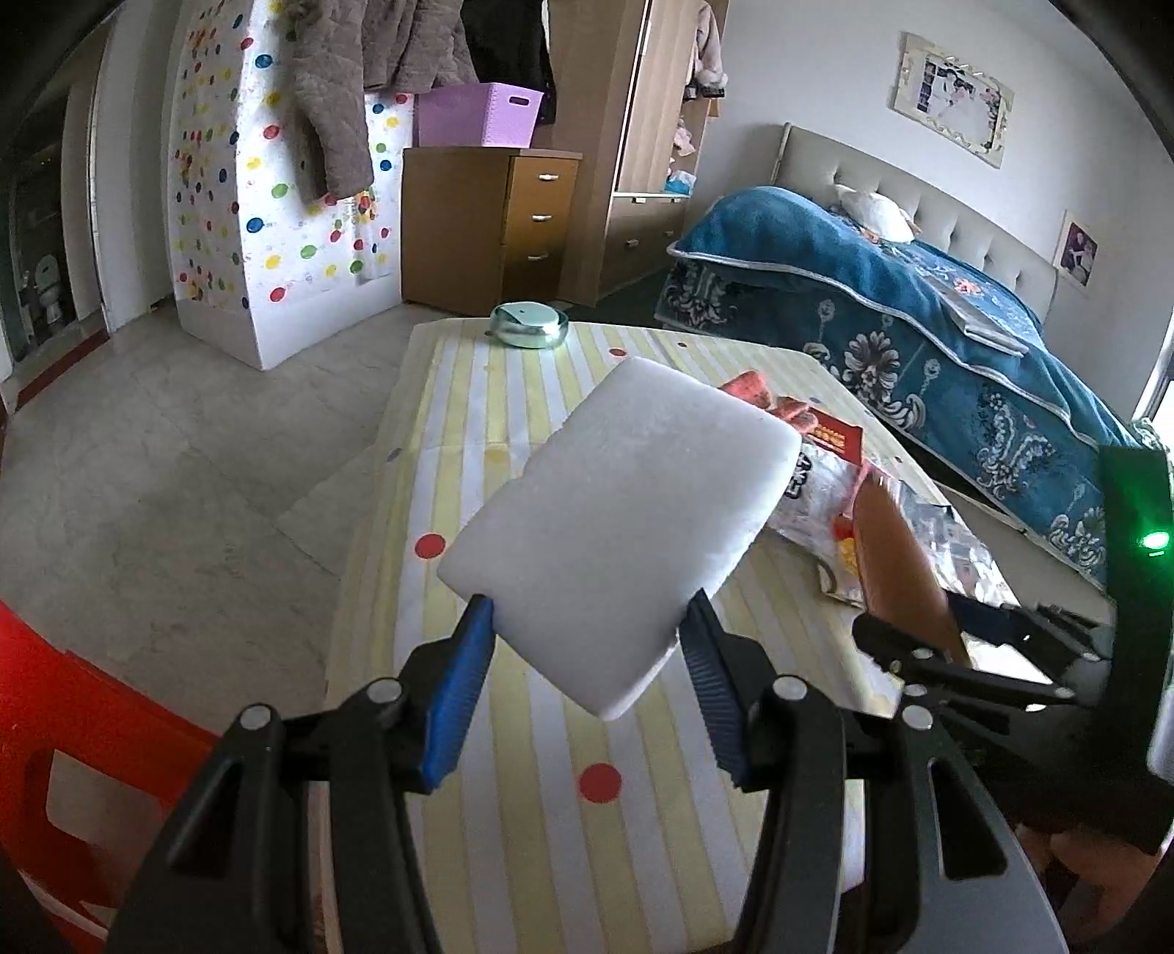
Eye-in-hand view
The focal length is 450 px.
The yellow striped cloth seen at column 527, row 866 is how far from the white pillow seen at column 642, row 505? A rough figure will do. 12 centimeters.
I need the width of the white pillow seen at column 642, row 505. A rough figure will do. 6 centimeters.
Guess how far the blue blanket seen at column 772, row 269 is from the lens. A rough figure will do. 48 centimeters.
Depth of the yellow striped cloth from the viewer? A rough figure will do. 11 centimeters.
